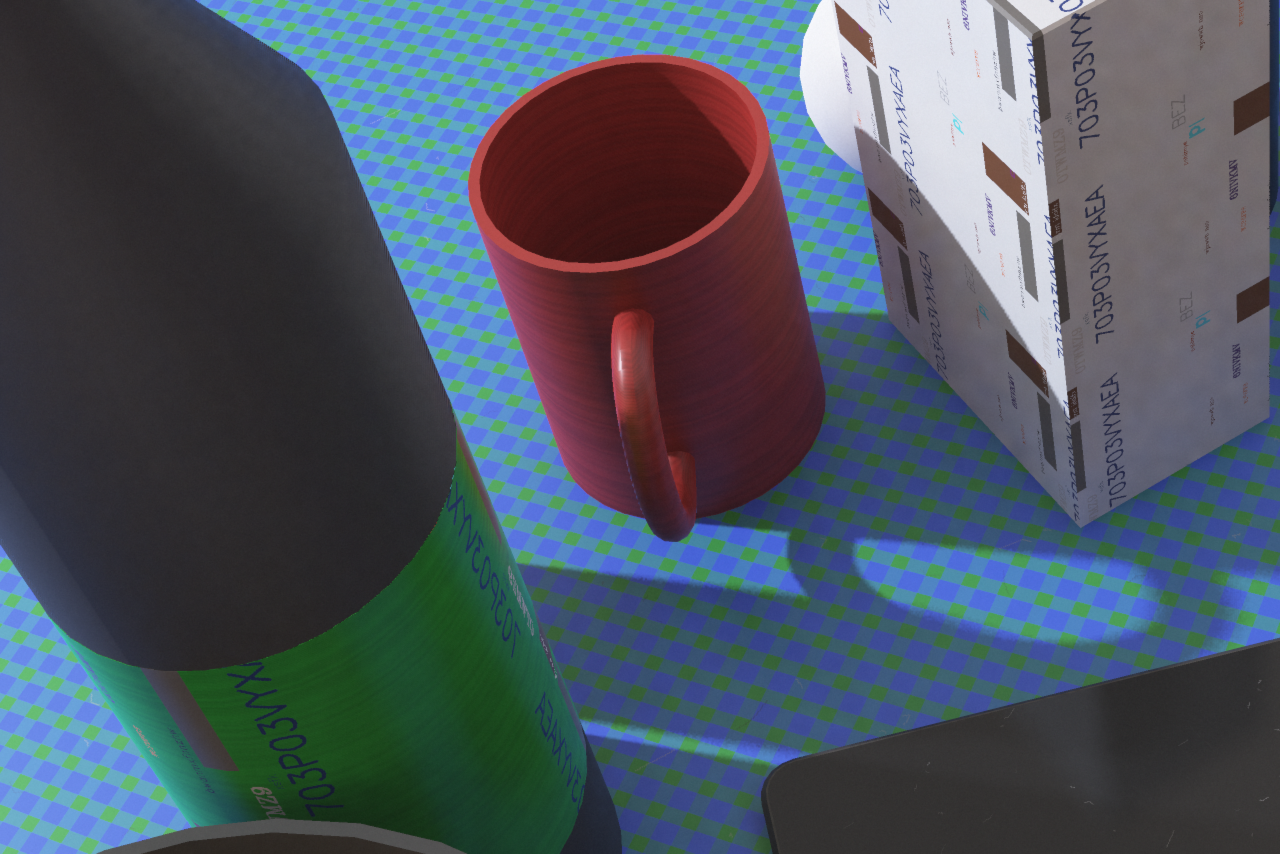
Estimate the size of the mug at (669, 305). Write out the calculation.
Real size ≈ 12.3 cm
Edge pixels: (583, 65), (741, 504)
Apparent size = √((741 - 583)² + (504 - 65)²) = 467 px
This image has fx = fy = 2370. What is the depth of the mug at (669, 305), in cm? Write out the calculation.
Depth = focal length × real size / apparent size = 2370 × 12.3 / 467 = 62.4 cm
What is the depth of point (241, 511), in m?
0.404
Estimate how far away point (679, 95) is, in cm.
60.9
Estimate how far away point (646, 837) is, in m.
0.572
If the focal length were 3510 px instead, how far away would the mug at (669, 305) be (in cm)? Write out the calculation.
Depth = focal length × real size / apparent size = 3510 × 12.3 / 467 = 92.4 cm
